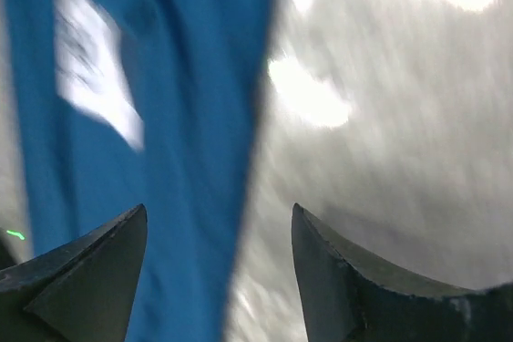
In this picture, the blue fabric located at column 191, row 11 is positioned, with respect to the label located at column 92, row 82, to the right.
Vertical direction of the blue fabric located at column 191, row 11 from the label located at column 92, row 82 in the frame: up
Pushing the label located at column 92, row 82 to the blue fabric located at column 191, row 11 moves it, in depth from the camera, closer
